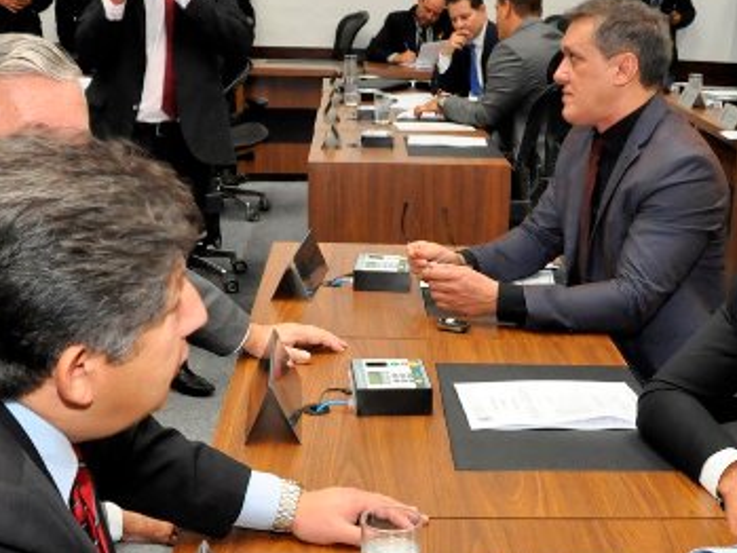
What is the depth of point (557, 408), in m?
2.156
